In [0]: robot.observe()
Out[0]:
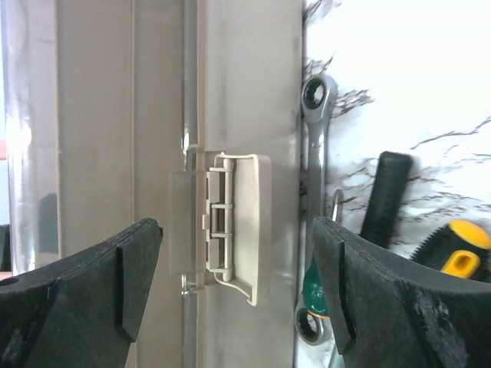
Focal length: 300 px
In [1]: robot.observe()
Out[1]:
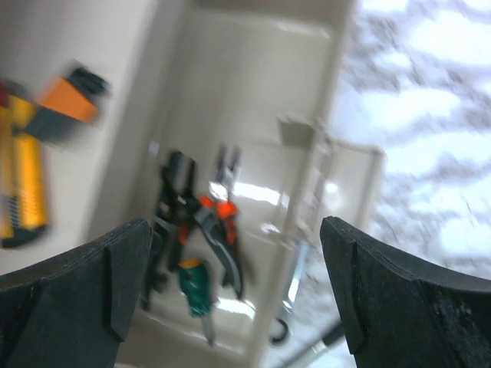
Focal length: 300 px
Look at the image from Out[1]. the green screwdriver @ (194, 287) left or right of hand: left
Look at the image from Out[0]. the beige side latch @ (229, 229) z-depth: 0.203m
